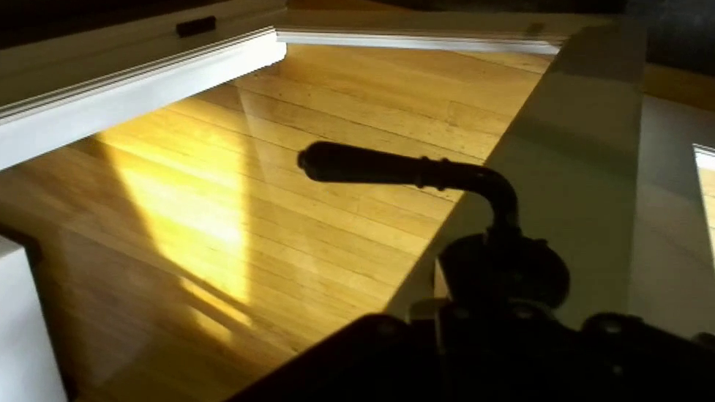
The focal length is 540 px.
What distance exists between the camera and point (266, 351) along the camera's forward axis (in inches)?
80.80

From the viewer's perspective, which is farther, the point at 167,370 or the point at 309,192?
the point at 167,370

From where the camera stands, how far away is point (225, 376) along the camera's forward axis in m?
2.261

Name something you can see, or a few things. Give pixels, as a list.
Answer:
- round rosette (530,275)
- dark lever handle (370,163)

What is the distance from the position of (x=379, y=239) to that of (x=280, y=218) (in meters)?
0.343

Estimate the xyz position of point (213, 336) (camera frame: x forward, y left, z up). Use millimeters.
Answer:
(2173, 585, -552)

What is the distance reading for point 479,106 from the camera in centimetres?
124.7

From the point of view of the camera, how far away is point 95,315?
2.511 metres

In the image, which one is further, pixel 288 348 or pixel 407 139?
pixel 288 348

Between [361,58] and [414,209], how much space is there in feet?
1.384

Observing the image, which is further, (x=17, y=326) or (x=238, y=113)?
(x=17, y=326)

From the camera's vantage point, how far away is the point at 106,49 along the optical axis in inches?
37.37

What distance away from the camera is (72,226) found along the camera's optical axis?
2.259 metres

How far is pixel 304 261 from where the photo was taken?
68.82 inches

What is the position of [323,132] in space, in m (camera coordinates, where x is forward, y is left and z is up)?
(1.483, 0.094, 0.188)

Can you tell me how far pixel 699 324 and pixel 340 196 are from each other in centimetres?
116.9

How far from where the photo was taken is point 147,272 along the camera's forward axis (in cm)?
217.6

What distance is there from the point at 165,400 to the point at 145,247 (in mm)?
926
